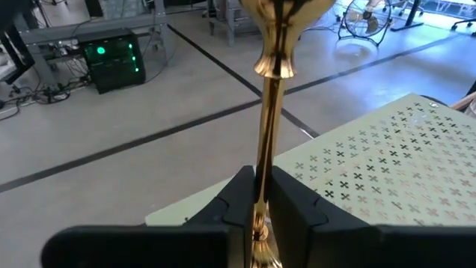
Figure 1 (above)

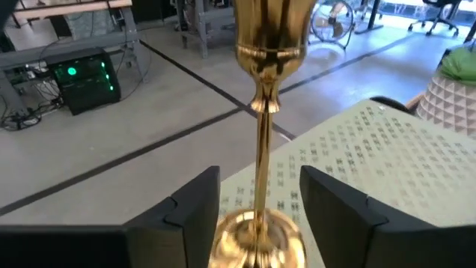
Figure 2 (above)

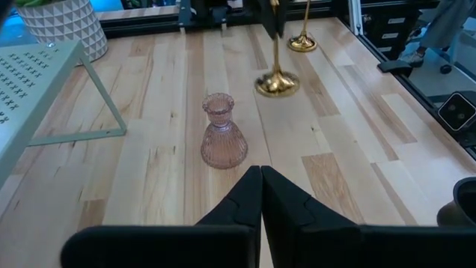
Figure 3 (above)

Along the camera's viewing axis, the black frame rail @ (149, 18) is 0.7 m out.
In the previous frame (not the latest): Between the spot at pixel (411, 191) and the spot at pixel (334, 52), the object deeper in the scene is the spot at pixel (334, 52).
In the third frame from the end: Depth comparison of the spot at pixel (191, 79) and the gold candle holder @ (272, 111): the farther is the spot at pixel (191, 79).
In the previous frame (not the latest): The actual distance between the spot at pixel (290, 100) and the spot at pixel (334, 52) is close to 1.5 m.
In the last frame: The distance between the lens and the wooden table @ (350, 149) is 0.4 m.
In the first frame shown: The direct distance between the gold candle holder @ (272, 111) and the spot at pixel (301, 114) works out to 2.0 m.
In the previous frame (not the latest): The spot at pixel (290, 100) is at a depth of 2.4 m.
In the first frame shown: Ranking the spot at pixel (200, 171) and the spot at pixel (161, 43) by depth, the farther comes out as the spot at pixel (161, 43).
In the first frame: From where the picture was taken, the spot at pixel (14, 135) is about 1.8 m away.
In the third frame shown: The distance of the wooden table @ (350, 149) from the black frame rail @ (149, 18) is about 0.6 m.
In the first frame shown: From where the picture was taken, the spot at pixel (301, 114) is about 2.0 m away.
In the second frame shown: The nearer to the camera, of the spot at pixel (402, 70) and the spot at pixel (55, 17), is the spot at pixel (55, 17).
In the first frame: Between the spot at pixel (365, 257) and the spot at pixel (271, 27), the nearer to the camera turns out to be the spot at pixel (365, 257).
